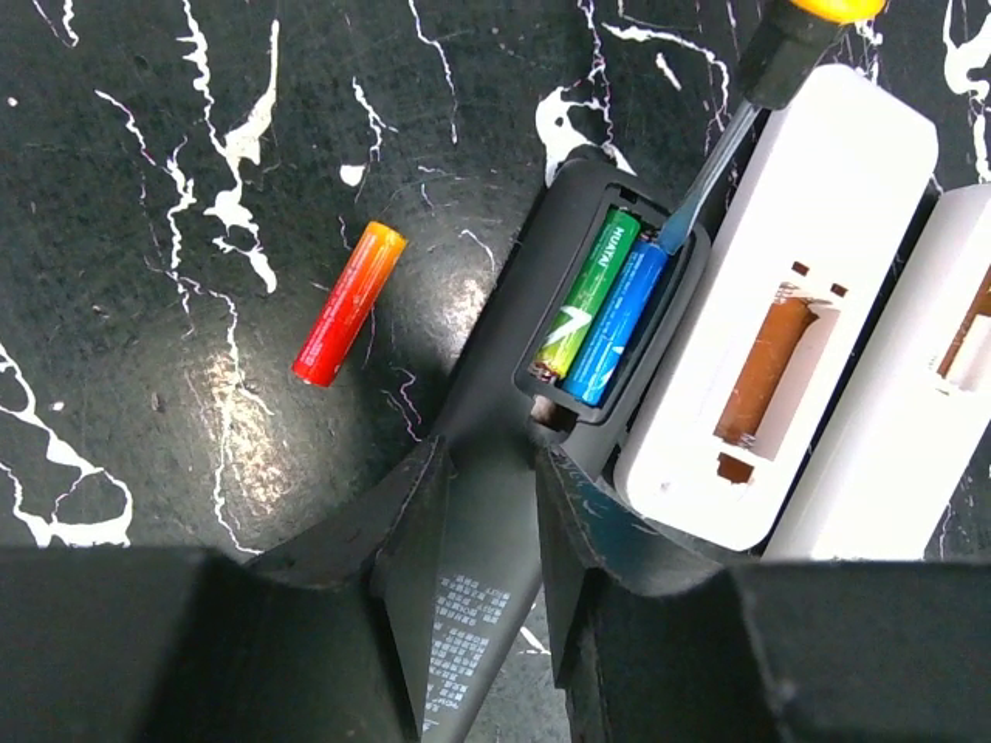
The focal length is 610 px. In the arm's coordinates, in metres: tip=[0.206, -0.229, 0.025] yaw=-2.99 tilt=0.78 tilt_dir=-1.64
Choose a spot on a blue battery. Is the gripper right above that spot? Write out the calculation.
Blue battery: at (600, 355)
Spot straight below the gripper: (488, 453)
Gap right in the picture ≈ 0.028 m
Gap up in the picture ≈ 0.025 m
Picture right, in the arm's axes = (cos(yaw), sin(yaw)) = (cos(-2.99), sin(-2.99)) = (-0.989, -0.151)
Picture up, in the arm's axes = (-sin(yaw), cos(yaw)) = (0.151, -0.989)
Move = gap right × picture right + gap up × picture up = 0.028 × (-0.989, -0.151) + 0.025 × (0.151, -0.989) = (-0.024, -0.029) m
New position = tip + move = (0.206, -0.229) + (-0.024, -0.029) = (0.182, -0.258) m
Length of the move = √((-0.024)² + (-0.029)²) = 0.038 m
Lined up (within 0.02 m)? 0.038 ≥ 0.02, so no
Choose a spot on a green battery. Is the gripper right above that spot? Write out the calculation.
Green battery: at (617, 236)
Spot straight below the gripper: (488, 453)
Gap right in the picture ≈ 0.032 m
Gap up in the picture ≈ 0.055 m
Picture right, in the arm's axes = (cos(yaw), sin(yaw)) = (cos(-2.99), sin(-2.99)) = (-0.989, -0.151)
Picture up, in the arm's axes = (-sin(yaw), cos(yaw)) = (0.151, -0.989)
Move = gap right × picture right + gap up × picture up = 0.032 × (-0.989, -0.151) + 0.055 × (0.151, -0.989) = (-0.023, -0.059) m
New position = tip + move = (0.206, -0.229) + (-0.023, -0.059) = (0.183, -0.288) m
Length of the move = √((-0.023)² + (-0.059)²) = 0.063 m
Lined up (within 0.02 m)? 0.063 ≥ 0.02, so no
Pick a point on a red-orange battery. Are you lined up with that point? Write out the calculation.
Red-orange battery: at (377, 254)
Spot straight below the gripper: (488, 453)
Gap right in the picture ≈ -0.026 m
Gap up in the picture ≈ 0.049 m
Picture right, in the arm's axes = (cos(yaw), sin(yaw)) = (cos(-2.99), sin(-2.99)) = (-0.989, -0.151)
Picture up, in the arm's axes = (-sin(yaw), cos(yaw)) = (0.151, -0.989)
Move = gap right × picture right + gap up × picture up = -0.026 × (-0.989, -0.151) + 0.049 × (0.151, -0.989) = (0.033, -0.045) m
New position = tip + move = (0.206, -0.229) + (0.033, -0.045) = (0.239, -0.274) m
Length of the move = √(0.033² + (-0.045)²) = 0.056 m
Lined up (within 0.02 m)? 0.056 ≥ 0.02, so no
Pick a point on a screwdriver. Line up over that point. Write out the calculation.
Screwdriver: at (796, 31)
Spot straight below the gripper: (488, 453)
Gap right in the picture ≈ 0.041 m
Gap up in the picture ≈ 0.083 m
Picture right, in the arm's axes = (cos(yaw), sin(yaw)) = (cos(-2.99), sin(-2.99)) = (-0.989, -0.151)
Picture up, in the arm's axes = (-sin(yaw), cos(yaw)) = (0.151, -0.989)
Move = gap right × picture right + gap up × picture up = 0.041 × (-0.989, -0.151) + 0.083 × (0.151, -0.989) = (-0.028, -0.088) m
New position = tip + move = (0.206, -0.229) + (-0.028, -0.088) = (0.178, -0.317) m
Length of the move = √((-0.028)² + (-0.088)²) = 0.092 m
Already lined up (within 0.02 m)? 0.092 ≥ 0.02, so no
